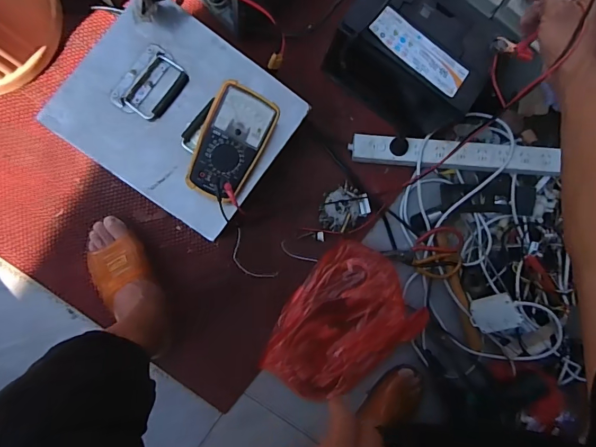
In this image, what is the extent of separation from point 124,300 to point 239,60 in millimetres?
443

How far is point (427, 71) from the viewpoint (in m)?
0.632

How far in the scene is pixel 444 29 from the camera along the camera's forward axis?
2.103ft

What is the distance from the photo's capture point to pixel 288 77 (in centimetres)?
80.9

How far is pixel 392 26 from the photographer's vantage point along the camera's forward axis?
621mm

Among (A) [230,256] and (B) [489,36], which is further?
(A) [230,256]

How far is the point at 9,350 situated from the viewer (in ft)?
2.393

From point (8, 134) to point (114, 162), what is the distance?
0.967ft

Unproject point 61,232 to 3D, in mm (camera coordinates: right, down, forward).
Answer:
(-432, 17, 738)

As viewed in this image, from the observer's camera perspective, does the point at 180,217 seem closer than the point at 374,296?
Yes

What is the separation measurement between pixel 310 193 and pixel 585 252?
1.682 ft

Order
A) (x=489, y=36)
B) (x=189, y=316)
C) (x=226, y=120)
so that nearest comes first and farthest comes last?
(x=226, y=120)
(x=489, y=36)
(x=189, y=316)

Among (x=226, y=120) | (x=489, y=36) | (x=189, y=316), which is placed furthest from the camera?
(x=189, y=316)

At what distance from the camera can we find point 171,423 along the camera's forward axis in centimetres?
75.7

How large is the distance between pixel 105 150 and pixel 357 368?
0.599 metres

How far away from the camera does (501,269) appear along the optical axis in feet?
2.730

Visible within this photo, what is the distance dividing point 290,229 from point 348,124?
9.79 inches

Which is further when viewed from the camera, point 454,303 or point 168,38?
point 454,303

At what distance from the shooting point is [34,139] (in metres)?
0.728

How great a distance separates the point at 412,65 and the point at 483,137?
32.4 centimetres

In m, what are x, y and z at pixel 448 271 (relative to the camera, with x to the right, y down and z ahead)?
(0.314, 0.100, 0.823)

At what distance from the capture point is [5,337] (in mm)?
729

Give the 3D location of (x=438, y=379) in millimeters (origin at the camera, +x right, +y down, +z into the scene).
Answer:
(294, 326, 831)
